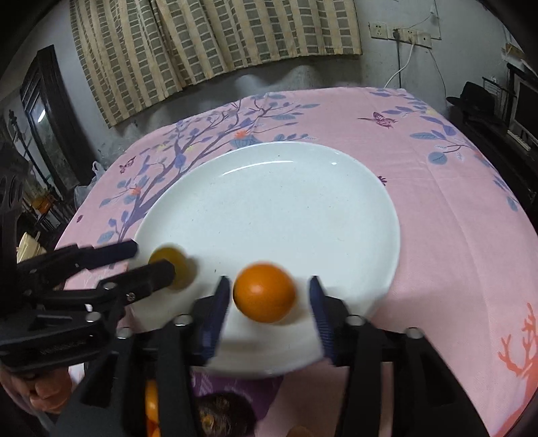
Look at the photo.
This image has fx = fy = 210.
<question>Can you estimate how wide the small orange fruit at pixel [264, 290] actually is? In millimeters, please. Tell me briefly.</question>
<answer>38 millimeters or so.</answer>
<question>How distant is the small orange fruit at pixel [264, 290] from the white plate at pixel [301, 207]? In millimeters, please. Tell me briefly.</question>
<answer>Roughly 114 millimeters.</answer>
<question>Would you say the small orange fruit at pixel [264, 290] or the white plate is farther from the camera? Tell me briefly.</question>
<answer>I think the white plate.</answer>
